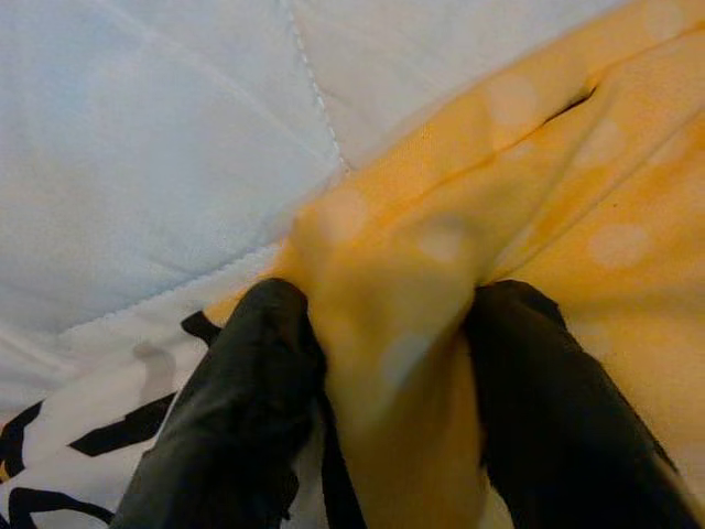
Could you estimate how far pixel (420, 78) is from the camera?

It's roughly 0.10 metres from the lens.

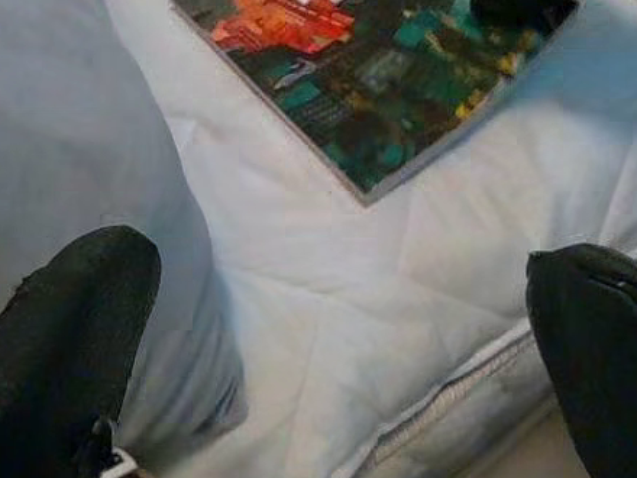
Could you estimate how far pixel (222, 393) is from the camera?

It's roughly 0.26 metres from the lens.

